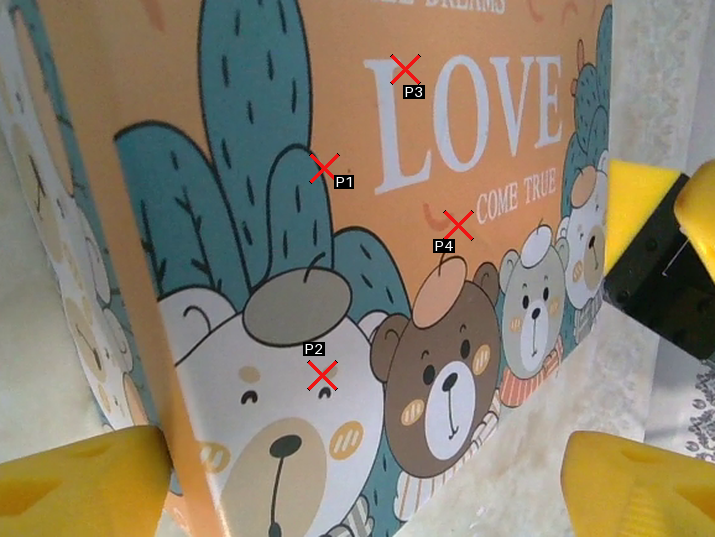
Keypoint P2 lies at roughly 88 millimeters from the camera.
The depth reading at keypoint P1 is 83 millimeters.
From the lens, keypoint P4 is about 114 millimeters away.
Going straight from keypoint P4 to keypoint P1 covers 43 millimeters.
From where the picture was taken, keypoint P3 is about 93 millimeters away.
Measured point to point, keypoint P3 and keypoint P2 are 60 millimeters apart.
